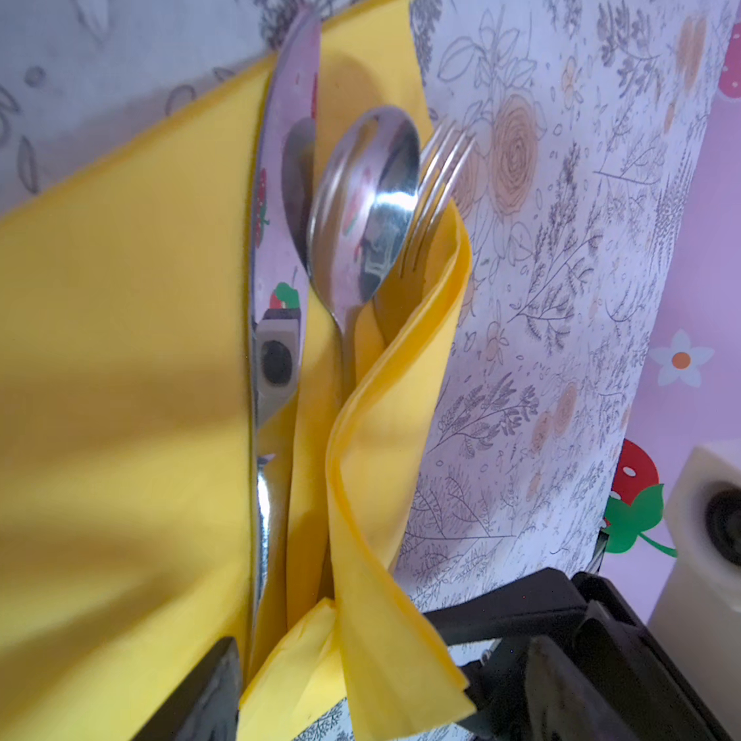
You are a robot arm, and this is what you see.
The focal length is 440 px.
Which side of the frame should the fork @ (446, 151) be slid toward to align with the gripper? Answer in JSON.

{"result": "left"}

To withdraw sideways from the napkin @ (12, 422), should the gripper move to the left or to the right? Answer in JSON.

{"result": "right"}

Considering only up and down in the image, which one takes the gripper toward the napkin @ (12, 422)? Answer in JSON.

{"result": "up"}

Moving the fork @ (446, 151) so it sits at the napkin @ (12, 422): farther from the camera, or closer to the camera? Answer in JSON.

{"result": "closer"}

